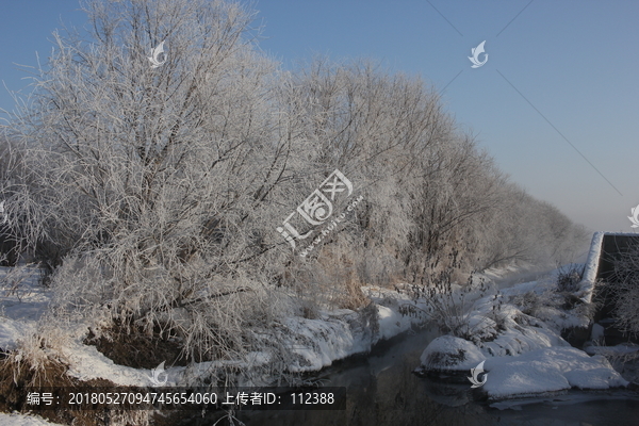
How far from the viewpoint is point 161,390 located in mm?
7047

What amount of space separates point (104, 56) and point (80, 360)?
502cm

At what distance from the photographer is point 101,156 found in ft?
23.8

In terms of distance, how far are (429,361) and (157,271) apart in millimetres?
5788

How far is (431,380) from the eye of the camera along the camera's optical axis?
9.56 meters

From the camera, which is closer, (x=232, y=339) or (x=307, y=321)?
(x=232, y=339)

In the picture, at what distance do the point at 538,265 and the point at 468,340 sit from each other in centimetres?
2433

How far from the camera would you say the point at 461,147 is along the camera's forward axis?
22.2 m

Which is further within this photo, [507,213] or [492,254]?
[507,213]

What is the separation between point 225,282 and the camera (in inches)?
309

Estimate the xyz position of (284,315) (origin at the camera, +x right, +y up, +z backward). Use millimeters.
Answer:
(-668, -1984, -9312)

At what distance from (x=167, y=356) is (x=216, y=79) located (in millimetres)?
4841

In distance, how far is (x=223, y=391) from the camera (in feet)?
25.0

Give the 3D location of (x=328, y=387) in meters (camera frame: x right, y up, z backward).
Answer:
(0.17, -3.22, -8.91)

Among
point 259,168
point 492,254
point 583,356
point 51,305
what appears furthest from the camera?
point 492,254

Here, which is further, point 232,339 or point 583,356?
point 583,356

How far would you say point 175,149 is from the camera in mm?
7977

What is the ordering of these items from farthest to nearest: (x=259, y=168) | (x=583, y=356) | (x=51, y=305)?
(x=583, y=356) → (x=259, y=168) → (x=51, y=305)

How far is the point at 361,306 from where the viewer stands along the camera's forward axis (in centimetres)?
1213

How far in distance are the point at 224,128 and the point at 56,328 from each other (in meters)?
3.90

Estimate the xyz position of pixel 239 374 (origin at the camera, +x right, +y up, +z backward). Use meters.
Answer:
(-1.31, -2.63, -7.88)

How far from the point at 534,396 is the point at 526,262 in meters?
26.4

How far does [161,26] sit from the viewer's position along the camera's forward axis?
29.8 feet
